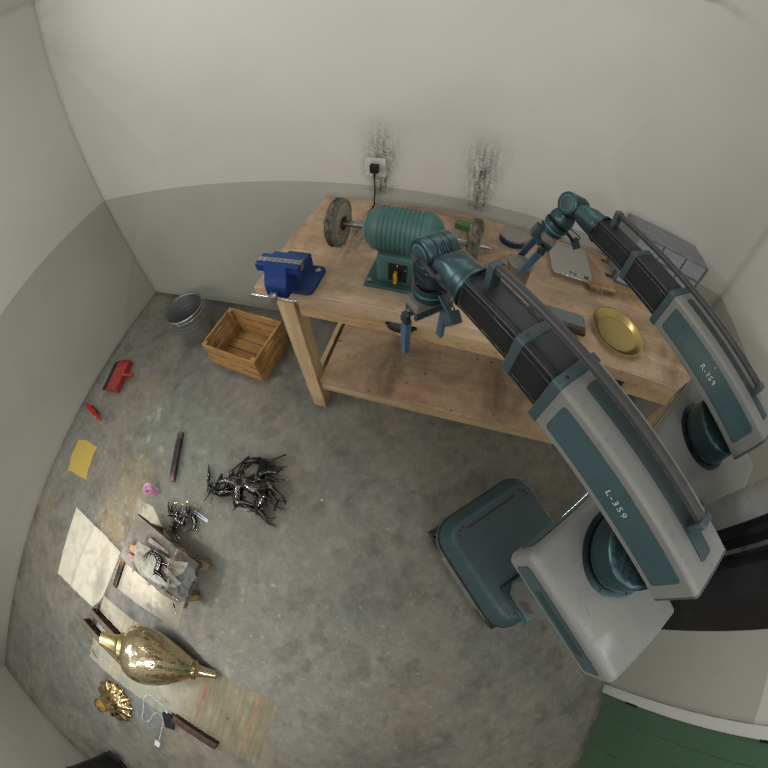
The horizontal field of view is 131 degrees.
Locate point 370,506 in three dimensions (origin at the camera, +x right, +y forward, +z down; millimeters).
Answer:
(-63, 1489, 571)

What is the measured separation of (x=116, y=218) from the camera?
162.2 cm

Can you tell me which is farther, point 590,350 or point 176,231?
point 176,231

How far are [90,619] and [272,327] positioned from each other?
2.131m

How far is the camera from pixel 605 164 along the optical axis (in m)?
0.818

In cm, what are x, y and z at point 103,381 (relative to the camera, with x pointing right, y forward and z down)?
(-204.9, 184.3, -1.8)

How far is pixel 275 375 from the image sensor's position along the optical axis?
6.098ft

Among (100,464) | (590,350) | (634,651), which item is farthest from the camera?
(100,464)

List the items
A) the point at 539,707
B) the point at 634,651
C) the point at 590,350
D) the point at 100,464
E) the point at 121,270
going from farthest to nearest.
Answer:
1. the point at 121,270
2. the point at 100,464
3. the point at 539,707
4. the point at 590,350
5. the point at 634,651

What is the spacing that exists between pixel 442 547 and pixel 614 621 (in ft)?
3.135

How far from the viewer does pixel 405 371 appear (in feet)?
5.175

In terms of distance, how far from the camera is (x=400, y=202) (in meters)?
1.248

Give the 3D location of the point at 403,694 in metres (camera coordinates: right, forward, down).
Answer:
(0.086, 1.019, 1.363)

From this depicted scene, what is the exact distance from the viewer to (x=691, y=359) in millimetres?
432

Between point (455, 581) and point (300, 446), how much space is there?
39.28 inches

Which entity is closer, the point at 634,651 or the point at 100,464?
the point at 634,651

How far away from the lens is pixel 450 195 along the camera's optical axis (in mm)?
1158

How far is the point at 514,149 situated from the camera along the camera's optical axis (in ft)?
2.994

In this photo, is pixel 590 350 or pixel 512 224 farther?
pixel 512 224

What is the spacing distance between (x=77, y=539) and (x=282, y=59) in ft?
8.677

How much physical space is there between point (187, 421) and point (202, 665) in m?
1.344

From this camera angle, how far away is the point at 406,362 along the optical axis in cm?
160.3

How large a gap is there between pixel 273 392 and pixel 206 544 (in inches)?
35.56
